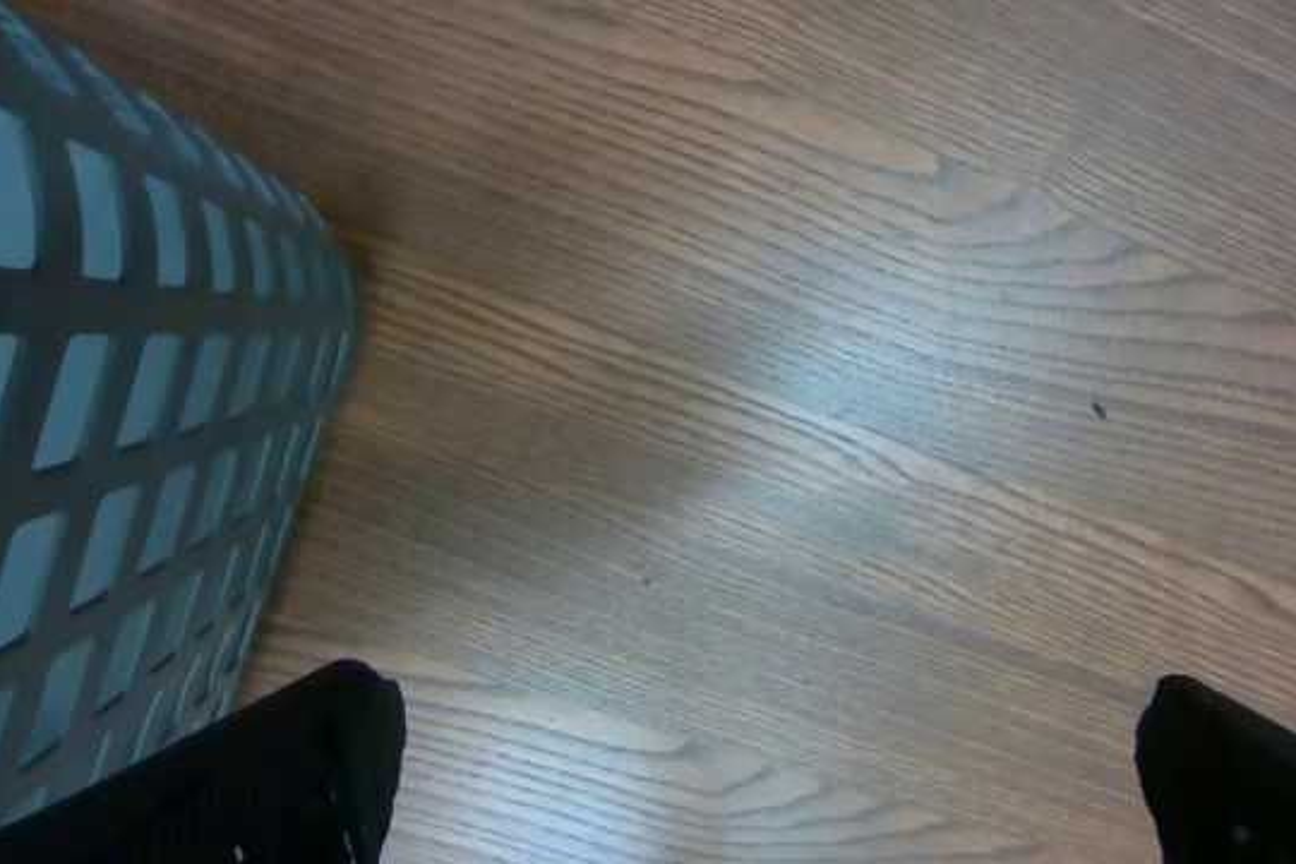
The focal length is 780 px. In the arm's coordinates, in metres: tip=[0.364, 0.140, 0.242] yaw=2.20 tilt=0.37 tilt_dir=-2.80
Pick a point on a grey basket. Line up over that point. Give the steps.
Grey basket: at (171, 272)
Where the gripper would land: (699, 456)
Offset right in the picture: about -0.115 m
Offset up in the picture: about 0.060 m
Picture right, in the arm's axes = (cos(yaw), sin(yaw)) = (cos(2.20), sin(2.20)) = (-0.589, 0.808)
Picture up, in the arm's axes = (-sin(yaw), cos(yaw)) = (-0.808, -0.589)
Move = offset right * picture right + offset up * picture up = -0.115 * (-0.589, 0.808) + 0.060 * (-0.808, -0.589) = (0.019, -0.128) m
Goal = tip + move = (0.364, 0.140) + (0.019, -0.128) = (0.383, 0.012) m
Length of the move = sqrt(0.019^2 + (-0.128)^2) = 0.129 m
Lined up before the move (within 0.02 m)? 0.129 >= 0.02, so no
